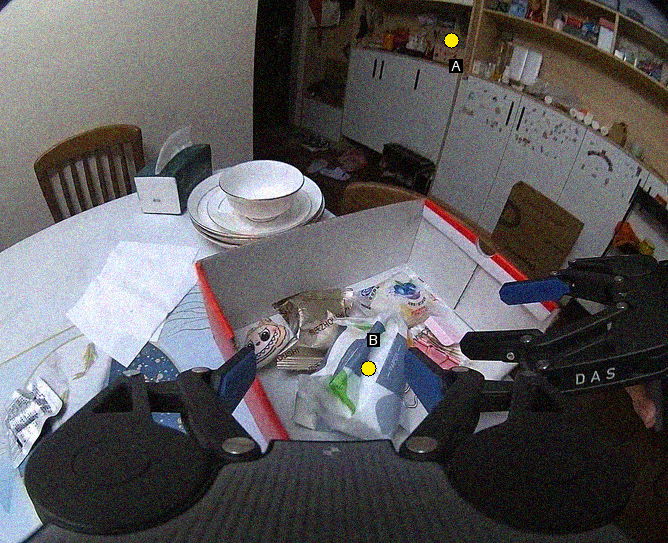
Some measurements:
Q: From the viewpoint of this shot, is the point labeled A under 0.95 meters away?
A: No
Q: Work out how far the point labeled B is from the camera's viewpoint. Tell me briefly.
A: Depth: 0.227 meters.
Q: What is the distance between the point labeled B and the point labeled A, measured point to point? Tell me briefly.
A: Straight line: 2.293 meters.
